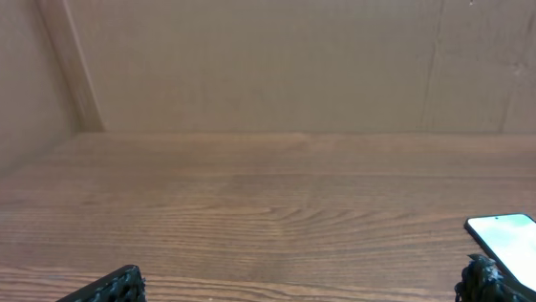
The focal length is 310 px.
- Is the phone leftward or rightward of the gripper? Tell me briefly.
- My answer: right.
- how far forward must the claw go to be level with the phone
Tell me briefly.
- Approximately 16.8 centimeters.
